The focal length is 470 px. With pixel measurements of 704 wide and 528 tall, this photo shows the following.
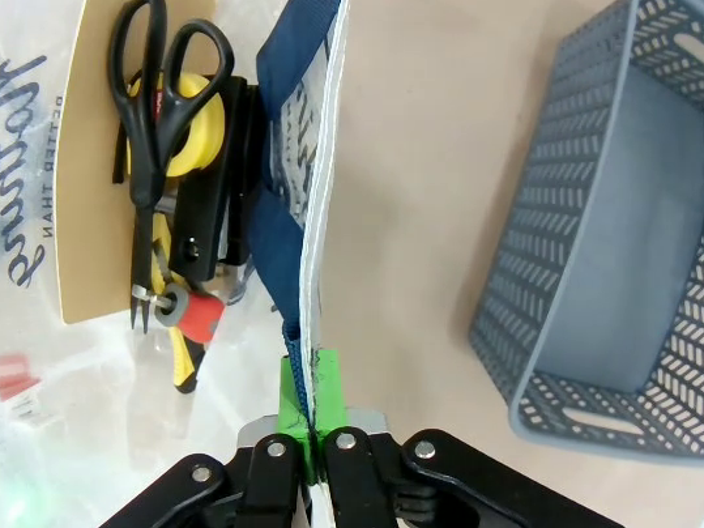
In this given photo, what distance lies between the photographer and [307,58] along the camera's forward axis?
0.132 metres

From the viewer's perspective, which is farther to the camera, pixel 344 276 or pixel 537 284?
pixel 344 276

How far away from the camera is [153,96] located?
205mm

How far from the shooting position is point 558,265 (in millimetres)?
246

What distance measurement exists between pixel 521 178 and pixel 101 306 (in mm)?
313

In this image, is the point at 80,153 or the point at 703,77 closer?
the point at 80,153

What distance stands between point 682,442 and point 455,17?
15.34 inches

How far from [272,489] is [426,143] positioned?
308 millimetres

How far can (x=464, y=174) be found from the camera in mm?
359

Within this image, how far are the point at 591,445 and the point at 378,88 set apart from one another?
29.6 centimetres

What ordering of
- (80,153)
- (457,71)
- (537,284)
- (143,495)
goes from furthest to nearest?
(457,71), (537,284), (80,153), (143,495)

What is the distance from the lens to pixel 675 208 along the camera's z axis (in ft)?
1.213

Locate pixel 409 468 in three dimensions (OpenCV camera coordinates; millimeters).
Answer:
(13, 44, 96)

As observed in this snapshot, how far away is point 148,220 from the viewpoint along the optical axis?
0.752 ft

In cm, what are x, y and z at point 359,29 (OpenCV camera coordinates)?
(0.7, -18.2, 33.5)

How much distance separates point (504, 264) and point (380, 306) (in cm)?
10.2

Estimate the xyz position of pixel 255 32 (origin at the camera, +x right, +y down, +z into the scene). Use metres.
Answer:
(-0.069, -0.167, 0.306)

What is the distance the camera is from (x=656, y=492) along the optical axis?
43.8cm

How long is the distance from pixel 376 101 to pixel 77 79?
0.724 feet

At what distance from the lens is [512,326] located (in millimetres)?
289

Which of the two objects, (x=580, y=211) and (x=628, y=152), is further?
(x=628, y=152)

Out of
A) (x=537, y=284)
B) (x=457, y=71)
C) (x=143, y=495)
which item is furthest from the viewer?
(x=457, y=71)

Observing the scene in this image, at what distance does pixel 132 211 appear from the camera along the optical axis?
0.236 meters
